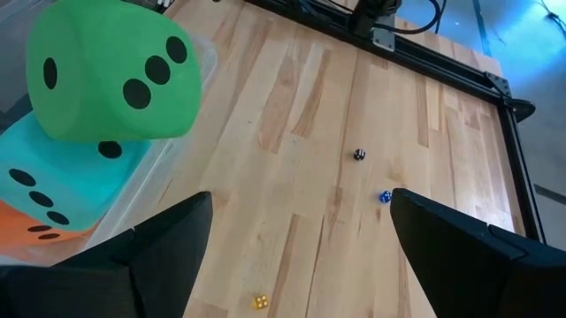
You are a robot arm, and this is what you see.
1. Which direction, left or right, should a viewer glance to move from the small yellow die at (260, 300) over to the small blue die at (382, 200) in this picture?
right
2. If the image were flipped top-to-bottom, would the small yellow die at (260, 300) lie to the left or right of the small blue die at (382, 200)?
left
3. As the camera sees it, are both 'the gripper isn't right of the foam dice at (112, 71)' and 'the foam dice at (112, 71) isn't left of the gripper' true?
no
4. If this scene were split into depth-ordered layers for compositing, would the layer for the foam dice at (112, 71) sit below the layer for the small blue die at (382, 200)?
no
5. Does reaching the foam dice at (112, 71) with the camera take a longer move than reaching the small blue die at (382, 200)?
no
